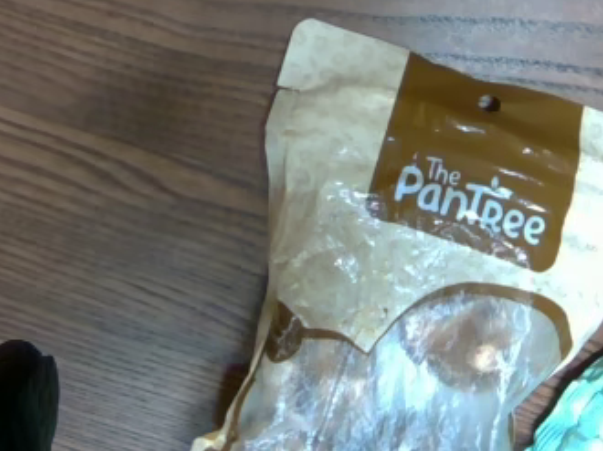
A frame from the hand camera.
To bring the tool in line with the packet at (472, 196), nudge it right.
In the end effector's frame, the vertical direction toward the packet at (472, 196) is down.
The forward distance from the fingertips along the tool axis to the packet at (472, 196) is 0.110 metres.
